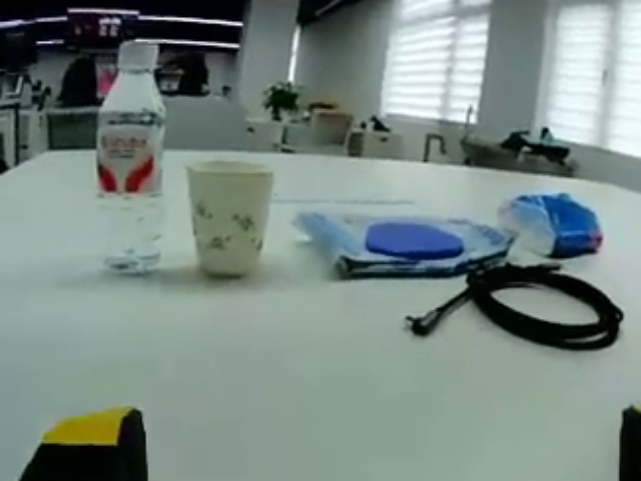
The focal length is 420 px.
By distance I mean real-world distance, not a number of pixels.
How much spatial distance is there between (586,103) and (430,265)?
262.3 cm

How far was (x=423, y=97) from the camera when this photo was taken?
4.125m

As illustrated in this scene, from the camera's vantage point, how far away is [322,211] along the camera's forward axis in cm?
56.8

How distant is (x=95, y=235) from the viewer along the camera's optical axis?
393mm

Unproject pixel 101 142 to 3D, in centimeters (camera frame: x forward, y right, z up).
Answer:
(27.9, -16.8, 7.0)

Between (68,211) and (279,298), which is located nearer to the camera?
(279,298)

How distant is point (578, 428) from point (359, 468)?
11.6cm

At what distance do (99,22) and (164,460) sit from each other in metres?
3.601

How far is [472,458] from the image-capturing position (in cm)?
15.8

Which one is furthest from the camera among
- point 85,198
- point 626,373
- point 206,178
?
point 85,198

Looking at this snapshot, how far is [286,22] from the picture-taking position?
227.43 inches

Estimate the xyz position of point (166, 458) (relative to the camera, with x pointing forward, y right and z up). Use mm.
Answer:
(149, -67, -89)

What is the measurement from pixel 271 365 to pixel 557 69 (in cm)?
305.2

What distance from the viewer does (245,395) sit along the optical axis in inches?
7.77

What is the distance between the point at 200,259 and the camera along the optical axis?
0.329 meters

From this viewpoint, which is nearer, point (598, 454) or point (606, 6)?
point (598, 454)

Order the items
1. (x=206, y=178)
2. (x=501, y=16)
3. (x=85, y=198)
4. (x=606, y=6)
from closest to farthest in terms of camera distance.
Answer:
(x=206, y=178) < (x=85, y=198) < (x=606, y=6) < (x=501, y=16)

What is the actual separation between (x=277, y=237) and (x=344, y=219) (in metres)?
0.074

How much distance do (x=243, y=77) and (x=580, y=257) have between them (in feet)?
19.788

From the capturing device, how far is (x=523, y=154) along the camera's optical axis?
2308 millimetres

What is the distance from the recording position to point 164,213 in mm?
491

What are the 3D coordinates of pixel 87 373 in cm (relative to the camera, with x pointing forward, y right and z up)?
(19.2, -12.8, -7.1)

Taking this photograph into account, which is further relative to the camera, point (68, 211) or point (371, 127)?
point (371, 127)
